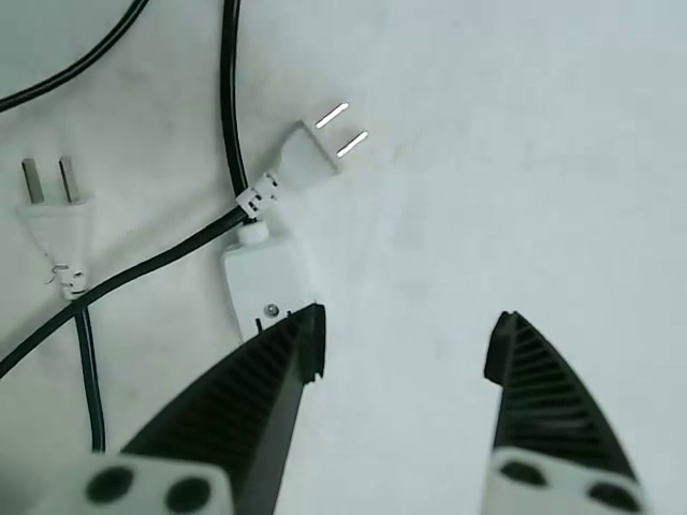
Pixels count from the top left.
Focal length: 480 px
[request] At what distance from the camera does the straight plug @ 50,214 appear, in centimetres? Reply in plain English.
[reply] Close to 18.2 centimeters.
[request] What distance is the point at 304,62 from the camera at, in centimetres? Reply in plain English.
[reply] Maybe 18.0 centimeters.
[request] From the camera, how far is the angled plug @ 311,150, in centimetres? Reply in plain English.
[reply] Around 18.6 centimeters.
